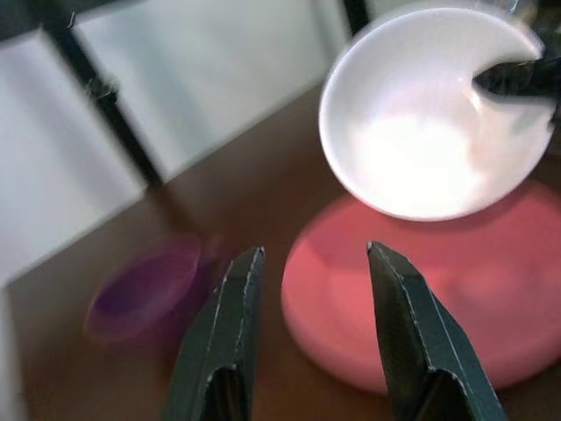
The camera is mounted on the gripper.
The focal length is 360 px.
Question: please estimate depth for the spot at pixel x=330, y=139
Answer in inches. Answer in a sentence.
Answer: The range from the camera to the spot at pixel x=330, y=139 is 10.8 inches.

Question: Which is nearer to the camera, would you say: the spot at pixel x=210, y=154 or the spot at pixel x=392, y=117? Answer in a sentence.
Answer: The nearer to the camera, of the spot at pixel x=210, y=154 and the spot at pixel x=392, y=117, is the spot at pixel x=392, y=117.

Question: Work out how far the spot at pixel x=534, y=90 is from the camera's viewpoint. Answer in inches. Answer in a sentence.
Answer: The distance between the lens and the spot at pixel x=534, y=90 is 9.1 inches.

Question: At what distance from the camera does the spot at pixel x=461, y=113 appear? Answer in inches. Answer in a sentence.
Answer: The spot at pixel x=461, y=113 lies at roughly 11.0 inches from the camera.

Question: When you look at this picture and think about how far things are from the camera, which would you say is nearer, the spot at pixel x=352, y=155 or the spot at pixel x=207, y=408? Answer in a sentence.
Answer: Of the two, the spot at pixel x=352, y=155 and the spot at pixel x=207, y=408, the one nearest the camera is the spot at pixel x=207, y=408.

